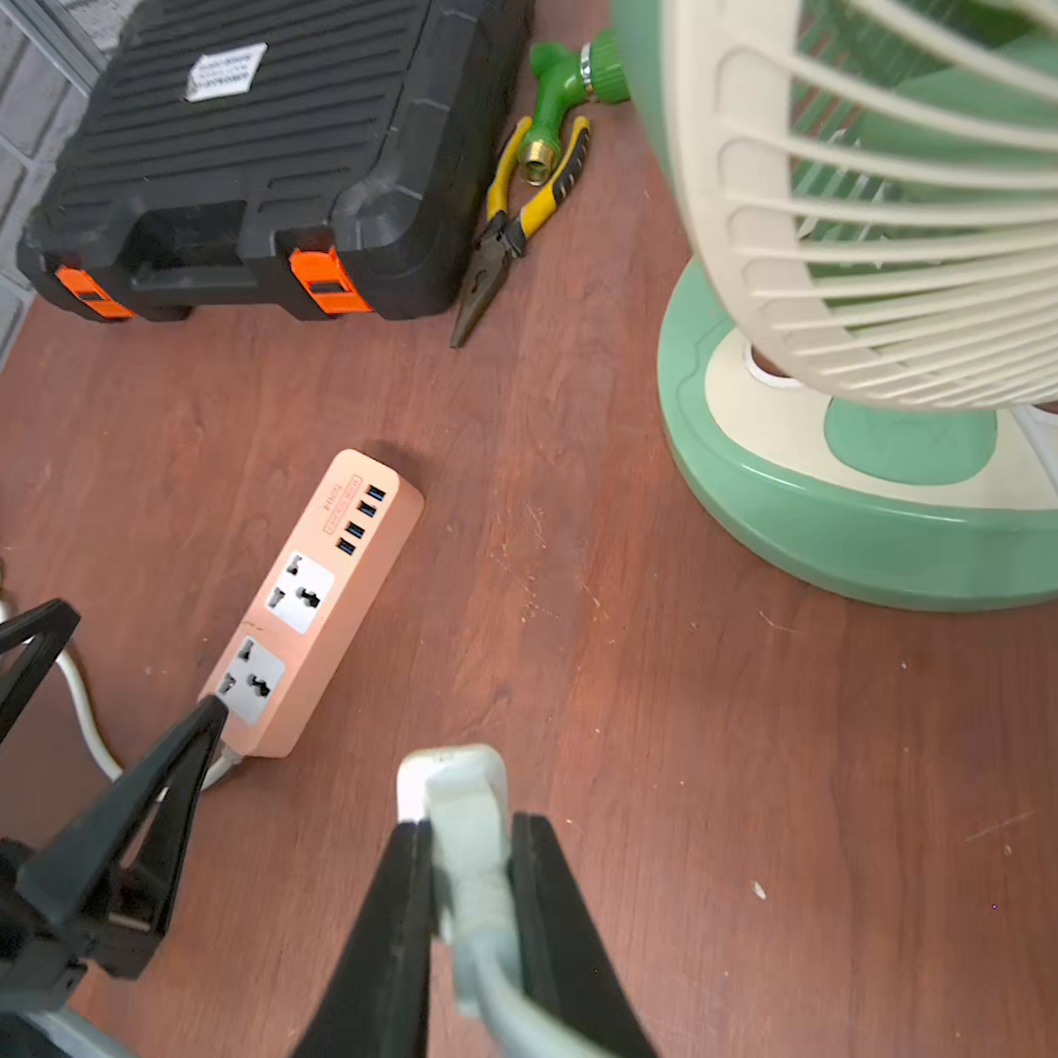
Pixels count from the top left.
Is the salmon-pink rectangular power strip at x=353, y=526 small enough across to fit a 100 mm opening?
yes
